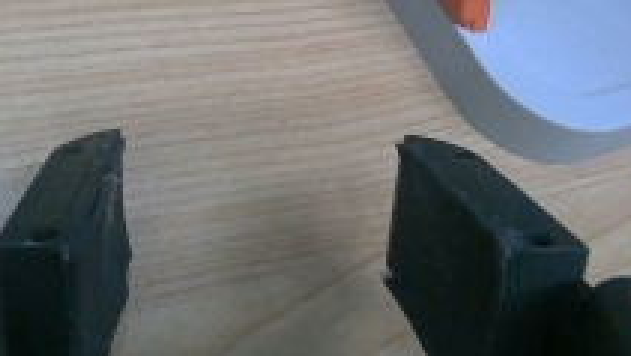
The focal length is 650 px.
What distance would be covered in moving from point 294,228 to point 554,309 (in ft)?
0.169

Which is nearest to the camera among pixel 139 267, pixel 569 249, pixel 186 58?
pixel 569 249

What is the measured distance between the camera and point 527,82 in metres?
0.142

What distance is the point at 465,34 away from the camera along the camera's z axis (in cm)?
14.3

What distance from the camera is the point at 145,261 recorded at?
0.348ft

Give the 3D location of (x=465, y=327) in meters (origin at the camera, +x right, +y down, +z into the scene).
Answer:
(0.018, 0.018, 0.083)

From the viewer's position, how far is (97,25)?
0.414 feet

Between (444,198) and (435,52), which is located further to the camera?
(435,52)

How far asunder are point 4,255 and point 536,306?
0.059 metres

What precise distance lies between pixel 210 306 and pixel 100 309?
0.105 feet

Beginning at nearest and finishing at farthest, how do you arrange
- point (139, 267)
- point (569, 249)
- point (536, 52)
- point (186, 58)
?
point (569, 249) → point (139, 267) → point (186, 58) → point (536, 52)

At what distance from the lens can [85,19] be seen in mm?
126

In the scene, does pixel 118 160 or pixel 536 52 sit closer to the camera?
pixel 118 160

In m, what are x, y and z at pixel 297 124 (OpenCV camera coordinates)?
(-0.004, -0.011, 0.131)

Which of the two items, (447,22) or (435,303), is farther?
(447,22)

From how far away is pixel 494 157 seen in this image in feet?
0.474

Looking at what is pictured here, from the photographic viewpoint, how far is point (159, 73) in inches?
4.95

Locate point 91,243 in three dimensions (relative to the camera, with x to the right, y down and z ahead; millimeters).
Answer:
(-26, 8, 73)

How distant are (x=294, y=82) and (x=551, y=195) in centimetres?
5.8

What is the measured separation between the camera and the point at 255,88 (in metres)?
0.132

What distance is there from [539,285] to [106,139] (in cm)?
5.8

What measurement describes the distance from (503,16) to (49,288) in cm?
12.4

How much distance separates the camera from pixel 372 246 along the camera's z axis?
0.123 m
